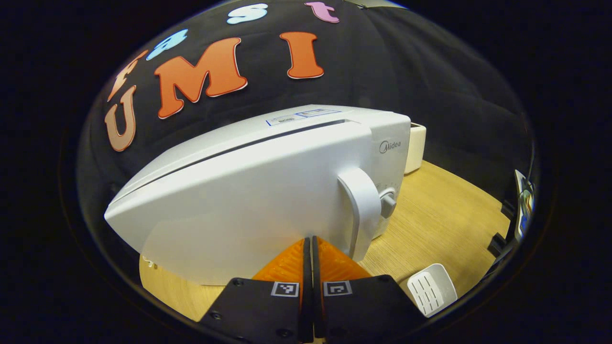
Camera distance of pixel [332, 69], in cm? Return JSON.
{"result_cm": 47.8}
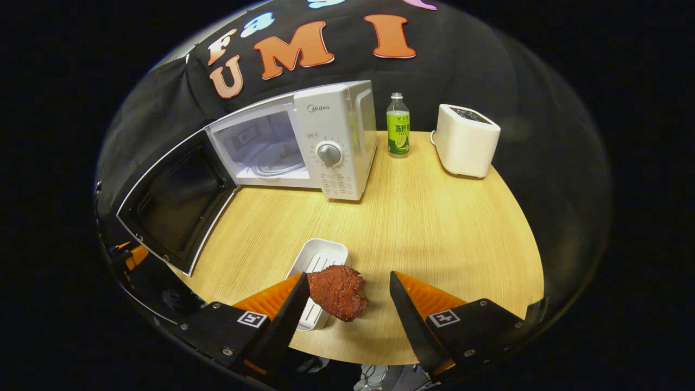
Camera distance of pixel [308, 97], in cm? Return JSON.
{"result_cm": 20.8}
